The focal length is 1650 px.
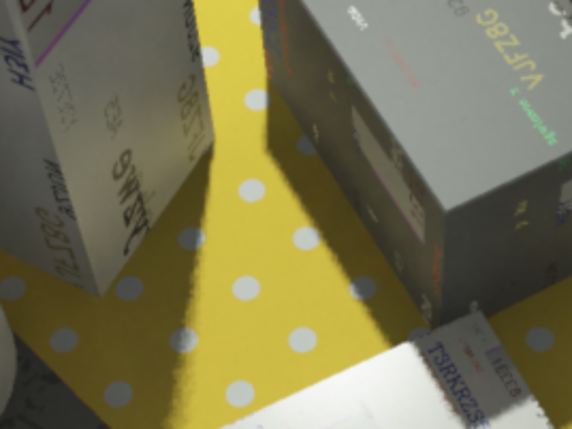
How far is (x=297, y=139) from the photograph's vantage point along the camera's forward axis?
0.563m

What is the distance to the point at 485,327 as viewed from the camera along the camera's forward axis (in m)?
0.505

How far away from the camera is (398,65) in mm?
482

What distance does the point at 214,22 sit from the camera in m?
0.593

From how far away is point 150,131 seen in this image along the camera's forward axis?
51.5 cm

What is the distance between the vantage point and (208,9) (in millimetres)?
596

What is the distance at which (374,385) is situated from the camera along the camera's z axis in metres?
0.497

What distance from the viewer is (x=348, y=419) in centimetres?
49.1

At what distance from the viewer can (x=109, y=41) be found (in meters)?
0.466
